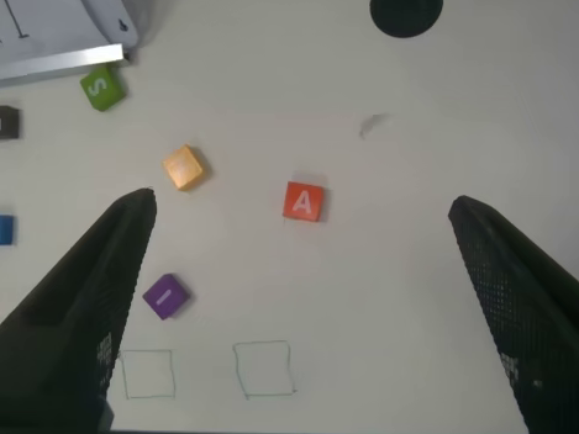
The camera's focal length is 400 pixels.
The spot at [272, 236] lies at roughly 14 inches from the camera.
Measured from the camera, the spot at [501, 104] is 13 inches away.
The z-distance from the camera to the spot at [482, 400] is 13 inches.
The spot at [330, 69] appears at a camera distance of 14 inches.
